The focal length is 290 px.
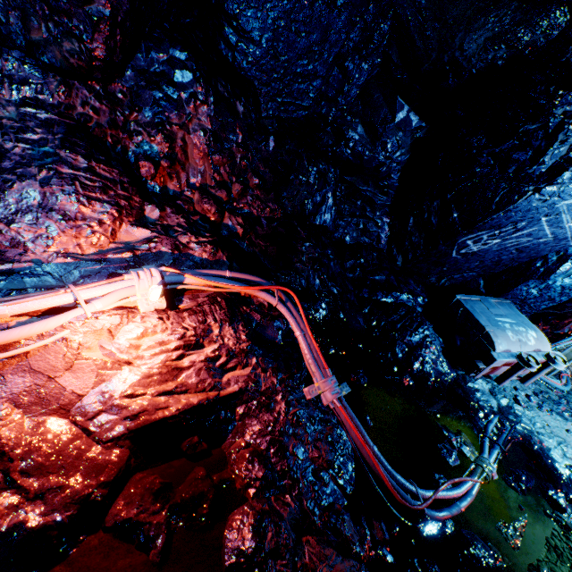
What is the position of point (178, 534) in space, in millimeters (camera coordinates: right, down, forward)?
(-638, 1469, 1694)

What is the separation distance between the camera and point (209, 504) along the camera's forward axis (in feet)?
5.98

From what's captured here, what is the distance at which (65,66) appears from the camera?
246 cm

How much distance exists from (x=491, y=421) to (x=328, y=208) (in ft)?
11.5

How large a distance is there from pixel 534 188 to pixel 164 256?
416 centimetres

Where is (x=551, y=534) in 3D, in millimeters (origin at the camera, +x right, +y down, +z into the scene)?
(2506, 2337, 2695)

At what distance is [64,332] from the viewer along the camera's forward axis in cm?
187

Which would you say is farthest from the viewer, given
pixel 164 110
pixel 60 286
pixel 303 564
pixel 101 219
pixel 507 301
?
pixel 507 301

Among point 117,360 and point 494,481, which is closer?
point 117,360

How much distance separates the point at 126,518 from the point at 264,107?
12.3 feet

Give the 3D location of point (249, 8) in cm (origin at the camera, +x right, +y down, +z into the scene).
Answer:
(-33, -251, 258)

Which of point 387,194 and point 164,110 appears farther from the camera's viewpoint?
point 387,194

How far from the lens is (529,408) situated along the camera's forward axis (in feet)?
13.2

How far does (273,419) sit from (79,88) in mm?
3270

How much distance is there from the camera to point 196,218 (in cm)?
307

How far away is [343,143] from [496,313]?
373 cm

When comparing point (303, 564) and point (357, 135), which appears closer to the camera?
point (303, 564)

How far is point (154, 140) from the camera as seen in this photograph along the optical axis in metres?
2.87

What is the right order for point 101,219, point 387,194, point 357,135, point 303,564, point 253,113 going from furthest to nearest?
point 387,194 → point 357,135 → point 253,113 → point 101,219 → point 303,564

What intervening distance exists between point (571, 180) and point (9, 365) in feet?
17.3

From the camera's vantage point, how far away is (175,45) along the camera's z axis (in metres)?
2.65

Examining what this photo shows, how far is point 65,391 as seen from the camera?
1.84 m

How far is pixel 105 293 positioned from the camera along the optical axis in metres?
2.12
